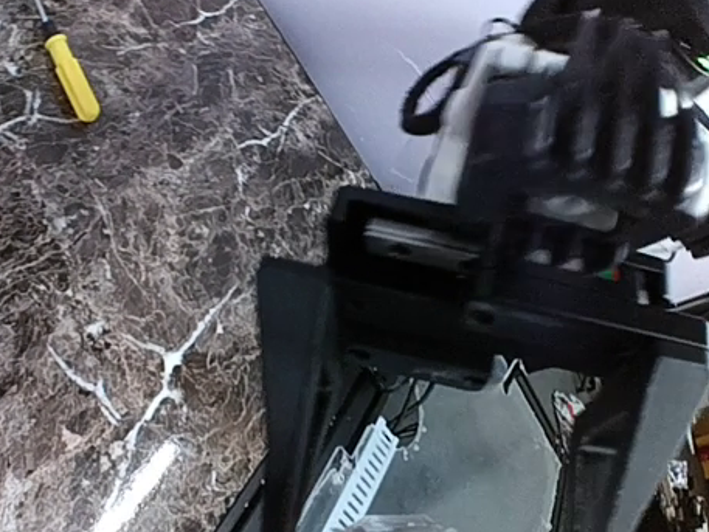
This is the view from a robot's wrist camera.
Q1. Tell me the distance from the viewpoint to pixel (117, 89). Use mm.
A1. 422

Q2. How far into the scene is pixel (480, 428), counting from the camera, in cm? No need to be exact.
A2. 71

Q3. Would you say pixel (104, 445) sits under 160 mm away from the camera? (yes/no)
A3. no

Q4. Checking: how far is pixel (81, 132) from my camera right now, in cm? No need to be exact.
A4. 38

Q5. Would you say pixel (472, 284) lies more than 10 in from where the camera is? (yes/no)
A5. no

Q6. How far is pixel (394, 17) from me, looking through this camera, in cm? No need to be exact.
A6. 66

